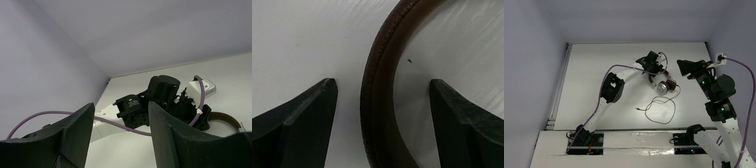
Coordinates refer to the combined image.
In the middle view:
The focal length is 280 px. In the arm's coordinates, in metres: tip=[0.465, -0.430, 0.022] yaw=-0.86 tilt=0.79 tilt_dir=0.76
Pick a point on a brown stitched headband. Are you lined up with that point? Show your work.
Brown stitched headband: at (374, 99)
Going straight down, the gripper lands at: (381, 83)
Offset right in the image ≈ 0.001 m
Offset up in the image ≈ 0.001 m
Image right, in the arm's axes = (cos(yaw), sin(yaw)) = (cos(-0.86), sin(-0.86)) = (0.652, -0.758)
Image up, in the arm's axes = (-sin(yaw), cos(yaw)) = (0.758, 0.652)
Move = offset right · image right + offset up · image up = 0.001 · (0.652, -0.758) + 0.001 · (0.758, 0.652) = (0.001, 0.000) m
Target = tip + move = (0.465, -0.430) + (0.001, 0.000) = (0.466, -0.430) m
Distance to move = √(0.001² + 0.000²) = 0.001 m
Lined up (within 0.02 m)? 0.001 < 0.02, so yes
